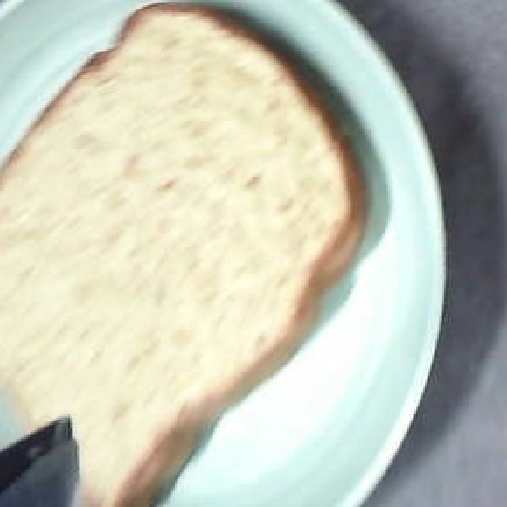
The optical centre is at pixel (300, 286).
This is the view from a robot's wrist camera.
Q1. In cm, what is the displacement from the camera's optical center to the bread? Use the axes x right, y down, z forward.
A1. (-4.8, -0.8, 24.3)

